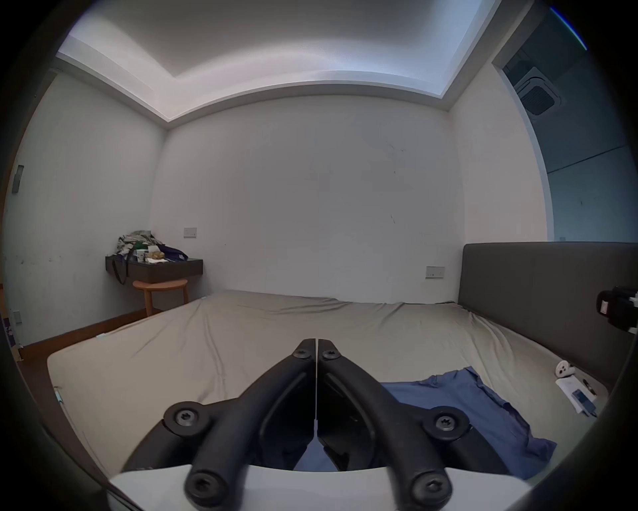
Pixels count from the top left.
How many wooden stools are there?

There is one wooden stool.

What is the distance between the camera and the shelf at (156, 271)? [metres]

1.00 m

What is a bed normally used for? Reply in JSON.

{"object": "bed", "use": "sleeping or resting"}

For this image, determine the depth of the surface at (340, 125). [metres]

1.37 m

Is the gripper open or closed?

The gripper is closed.

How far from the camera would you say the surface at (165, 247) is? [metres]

1.21 m

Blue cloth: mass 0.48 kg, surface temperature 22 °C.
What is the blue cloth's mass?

The blue cloth's mass is 0.48 kg.

